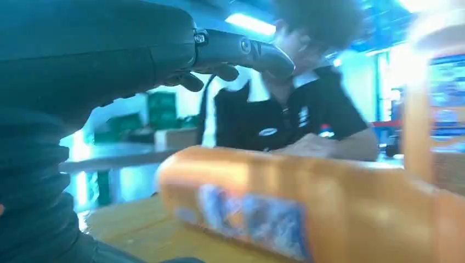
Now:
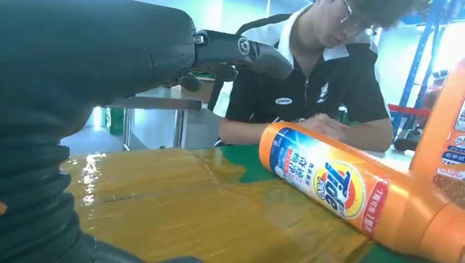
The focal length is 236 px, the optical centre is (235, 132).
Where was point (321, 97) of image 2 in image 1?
[302, 121]
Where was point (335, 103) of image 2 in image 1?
[317, 124]
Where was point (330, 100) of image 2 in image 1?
[311, 122]
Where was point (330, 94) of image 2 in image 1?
[311, 116]
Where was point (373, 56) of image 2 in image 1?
[339, 75]
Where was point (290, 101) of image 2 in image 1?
[274, 130]
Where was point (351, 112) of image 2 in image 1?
[334, 128]
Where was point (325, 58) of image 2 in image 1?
[297, 85]
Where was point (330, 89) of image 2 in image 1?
[310, 111]
